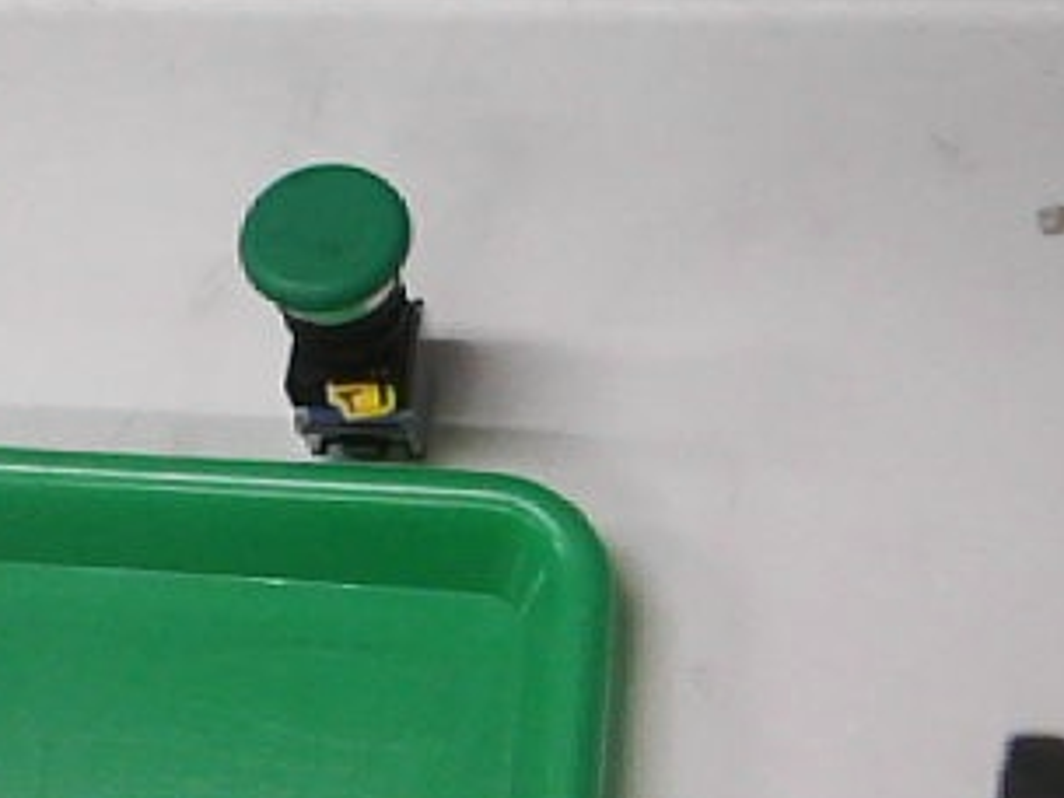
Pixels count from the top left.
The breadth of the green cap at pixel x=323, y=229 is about 3.6 cm.
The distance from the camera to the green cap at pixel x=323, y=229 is 37.3 cm.
